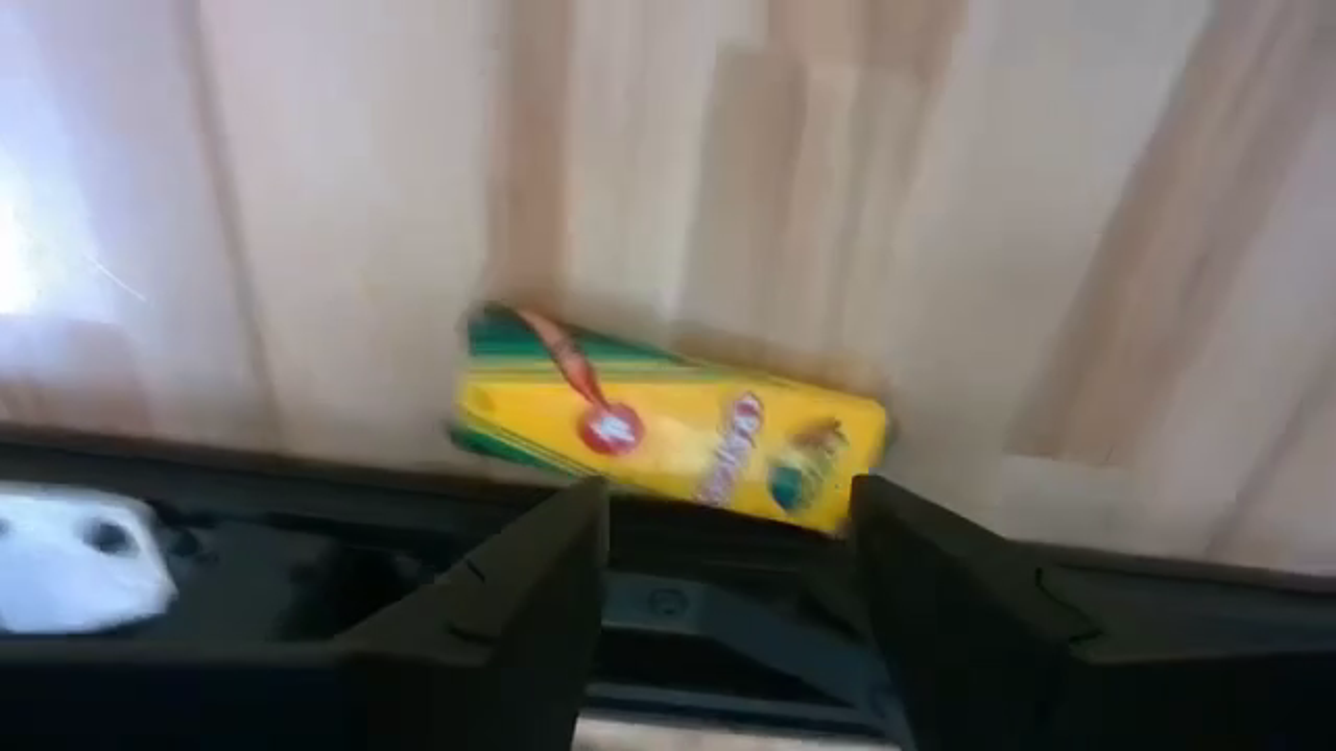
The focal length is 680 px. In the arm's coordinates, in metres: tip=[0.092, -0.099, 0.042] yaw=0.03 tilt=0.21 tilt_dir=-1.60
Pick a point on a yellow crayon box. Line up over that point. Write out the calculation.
Yellow crayon box: at (744, 441)
Where the gripper would land: (721, 333)
Offset right in the image ~ 0.005 m
Offset up in the image ~ -0.023 m
Image right, in the arm's axes = (cos(yaw), sin(yaw)) = (cos(0.03), sin(0.03)) = (1.000, 0.030)
Image up, in the arm's axes = (-sin(yaw), cos(yaw)) = (-0.030, 1.000)
Move = offset right * image right + offset up * image up = 0.005 * (1.000, 0.030) + (-0.023) * (-0.030, 1.000) = (0.006, -0.023) m
Goal = tip + move = (0.092, -0.099) + (0.006, -0.023) = (0.098, -0.122) m
Distance to move = sqrt(0.006**2 + (-0.023)**2) = 0.024 m
Lined up before moving (within 0.02 m)? 0.024 >= 0.02, so no
